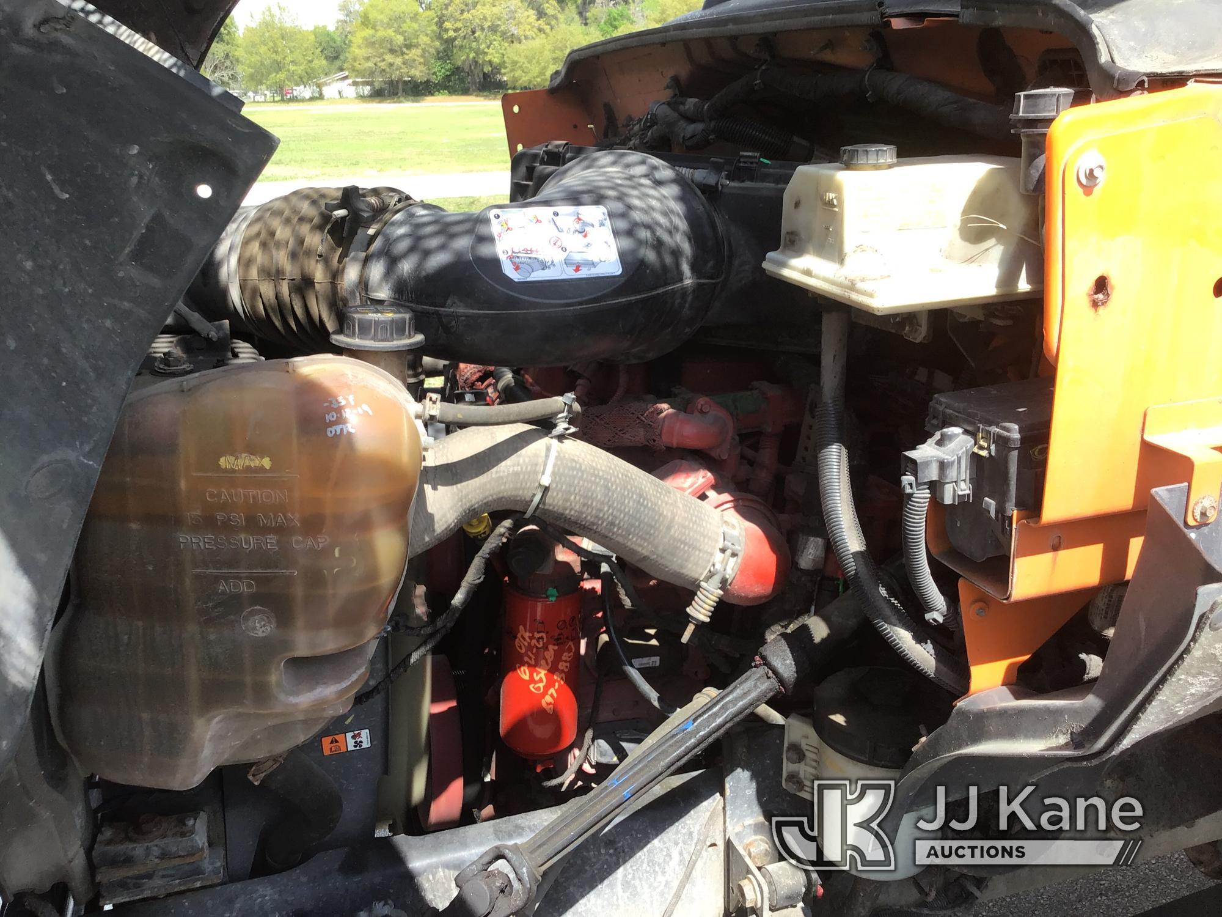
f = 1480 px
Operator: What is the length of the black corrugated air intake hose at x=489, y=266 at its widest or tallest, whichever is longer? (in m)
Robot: 0.49
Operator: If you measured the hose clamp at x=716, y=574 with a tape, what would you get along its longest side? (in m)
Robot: 0.12
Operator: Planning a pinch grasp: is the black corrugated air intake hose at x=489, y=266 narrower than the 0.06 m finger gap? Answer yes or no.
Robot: No
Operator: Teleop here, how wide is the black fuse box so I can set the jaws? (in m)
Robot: 0.13
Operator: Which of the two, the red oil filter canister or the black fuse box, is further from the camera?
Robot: red oil filter canister
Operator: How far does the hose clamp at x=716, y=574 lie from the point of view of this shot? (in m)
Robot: 1.34
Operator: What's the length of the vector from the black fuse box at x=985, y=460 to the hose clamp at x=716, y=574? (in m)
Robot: 0.31
